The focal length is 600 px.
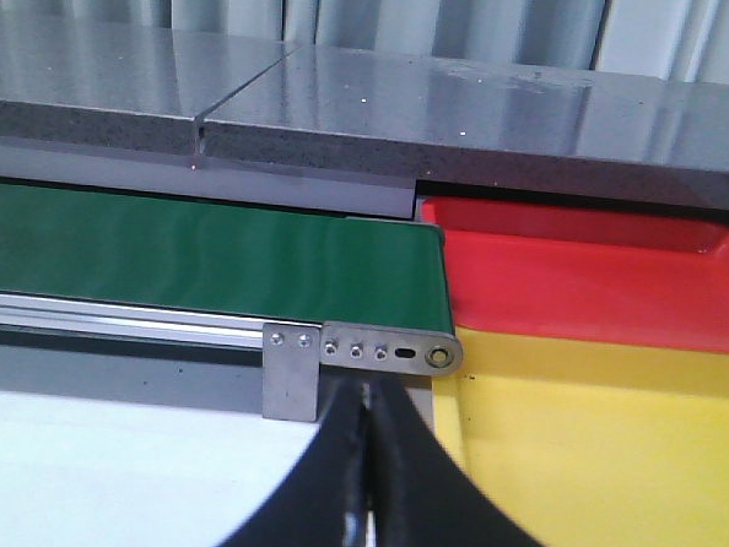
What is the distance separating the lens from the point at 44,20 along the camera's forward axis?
109.4 centimetres

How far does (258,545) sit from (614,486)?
0.32 metres

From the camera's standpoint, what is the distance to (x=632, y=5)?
43.52 inches

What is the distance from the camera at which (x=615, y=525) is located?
1.035ft

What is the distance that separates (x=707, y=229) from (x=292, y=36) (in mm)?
844

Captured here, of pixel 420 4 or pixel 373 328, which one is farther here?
pixel 420 4

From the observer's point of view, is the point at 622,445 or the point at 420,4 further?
the point at 420,4

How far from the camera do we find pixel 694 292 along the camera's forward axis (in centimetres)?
55.2

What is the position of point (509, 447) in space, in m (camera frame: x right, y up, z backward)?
(0.086, -0.102, -0.359)

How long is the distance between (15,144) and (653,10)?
106.6 centimetres

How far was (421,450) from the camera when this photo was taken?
0.09 metres

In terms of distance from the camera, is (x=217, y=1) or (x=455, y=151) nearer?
(x=455, y=151)

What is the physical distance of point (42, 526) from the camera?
293 mm

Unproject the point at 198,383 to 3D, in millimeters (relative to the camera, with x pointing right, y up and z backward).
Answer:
(-107, -71, -392)

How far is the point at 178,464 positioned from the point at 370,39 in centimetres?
104.4

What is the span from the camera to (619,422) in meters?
0.39

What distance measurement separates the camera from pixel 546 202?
625mm

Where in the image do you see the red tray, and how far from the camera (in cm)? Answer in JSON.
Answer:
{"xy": [590, 275], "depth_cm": 56.7}

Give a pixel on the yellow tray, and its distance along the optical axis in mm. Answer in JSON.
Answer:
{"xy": [590, 459], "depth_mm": 356}
